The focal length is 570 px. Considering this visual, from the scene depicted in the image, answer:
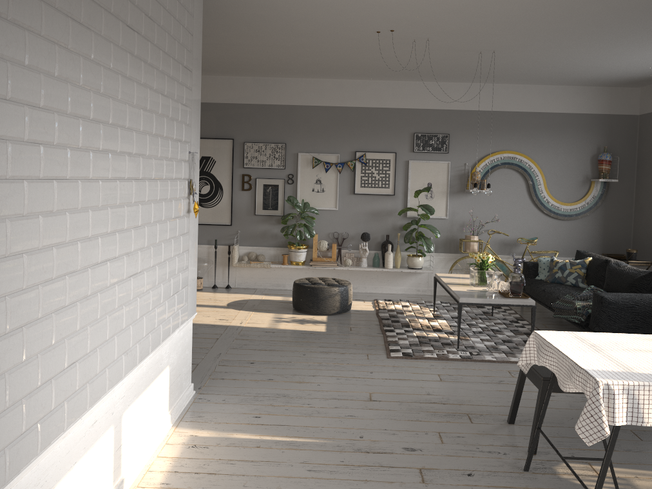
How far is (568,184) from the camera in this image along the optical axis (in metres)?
7.95

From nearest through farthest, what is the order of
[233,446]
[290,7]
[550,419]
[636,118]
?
[233,446] < [550,419] < [290,7] < [636,118]

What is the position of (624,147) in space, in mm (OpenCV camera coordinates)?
(4167, -1348, 7872)

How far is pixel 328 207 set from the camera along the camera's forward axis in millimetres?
8060

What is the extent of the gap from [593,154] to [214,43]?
537 centimetres

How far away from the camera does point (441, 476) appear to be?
318 centimetres

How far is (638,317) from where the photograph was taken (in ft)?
17.6

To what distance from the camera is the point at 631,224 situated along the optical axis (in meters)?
7.99

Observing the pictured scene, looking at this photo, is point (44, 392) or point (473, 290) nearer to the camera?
point (44, 392)

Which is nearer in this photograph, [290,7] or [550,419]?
[550,419]

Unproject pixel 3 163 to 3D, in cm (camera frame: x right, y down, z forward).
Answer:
(-97, -24, 170)

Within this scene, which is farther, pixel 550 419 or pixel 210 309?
pixel 210 309

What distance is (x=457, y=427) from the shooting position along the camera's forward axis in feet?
12.5

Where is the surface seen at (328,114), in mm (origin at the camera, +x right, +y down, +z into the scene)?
(31, -1834, 7932)

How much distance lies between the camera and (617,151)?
25.8 feet

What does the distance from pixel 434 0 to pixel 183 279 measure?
2.81 m

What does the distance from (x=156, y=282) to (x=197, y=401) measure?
1241mm

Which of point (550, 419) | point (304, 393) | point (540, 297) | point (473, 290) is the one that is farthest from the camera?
point (540, 297)

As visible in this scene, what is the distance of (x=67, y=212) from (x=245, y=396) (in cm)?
243

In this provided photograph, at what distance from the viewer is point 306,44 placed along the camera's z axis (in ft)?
19.3

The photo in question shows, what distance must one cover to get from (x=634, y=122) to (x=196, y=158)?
6567 mm

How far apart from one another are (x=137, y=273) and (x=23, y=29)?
4.68 feet

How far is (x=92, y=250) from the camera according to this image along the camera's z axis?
2.36 metres
